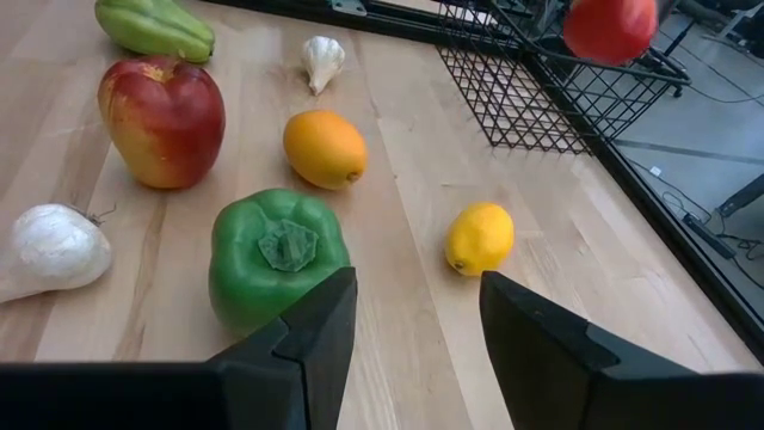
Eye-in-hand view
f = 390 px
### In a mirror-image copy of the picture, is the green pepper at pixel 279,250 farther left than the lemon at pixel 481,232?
No

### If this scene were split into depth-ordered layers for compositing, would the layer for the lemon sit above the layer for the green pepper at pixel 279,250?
No

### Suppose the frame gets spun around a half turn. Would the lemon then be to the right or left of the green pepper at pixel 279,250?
Left

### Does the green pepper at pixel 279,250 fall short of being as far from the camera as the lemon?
Yes

